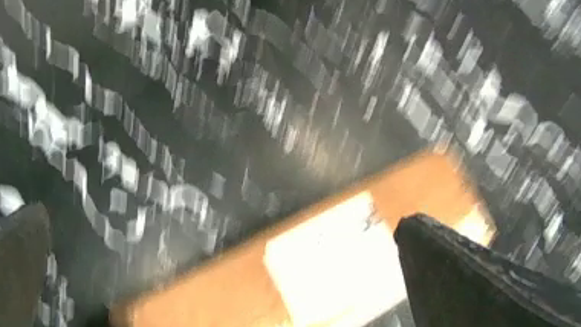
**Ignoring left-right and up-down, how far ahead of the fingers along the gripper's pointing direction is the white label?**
9.3 cm

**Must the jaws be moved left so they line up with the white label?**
No

